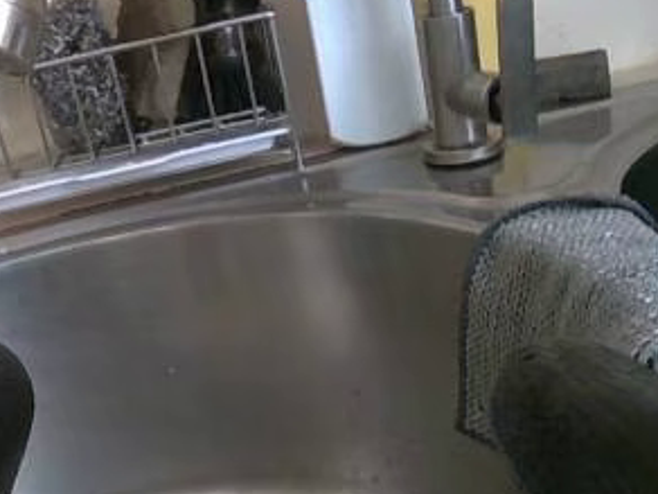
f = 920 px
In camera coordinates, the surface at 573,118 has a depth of 50.1 cm.
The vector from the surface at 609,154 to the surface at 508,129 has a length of 4.8 cm.
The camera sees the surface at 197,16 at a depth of 45.3 cm.
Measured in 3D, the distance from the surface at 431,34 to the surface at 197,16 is 11.4 cm.
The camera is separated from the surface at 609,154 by 43.7 cm.
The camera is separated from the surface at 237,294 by 45.4 cm.
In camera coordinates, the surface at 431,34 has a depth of 44.1 cm.
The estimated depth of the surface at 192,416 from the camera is 46.6 cm.
